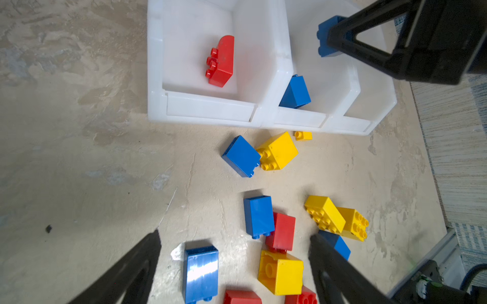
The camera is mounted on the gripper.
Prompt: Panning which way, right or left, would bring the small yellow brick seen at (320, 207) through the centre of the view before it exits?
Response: right

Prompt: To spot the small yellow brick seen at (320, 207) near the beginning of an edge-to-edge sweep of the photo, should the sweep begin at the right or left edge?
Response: right

